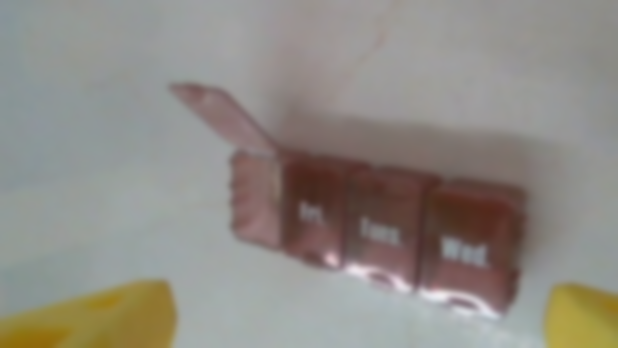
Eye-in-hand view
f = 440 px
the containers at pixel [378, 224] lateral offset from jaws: right 0.7 cm
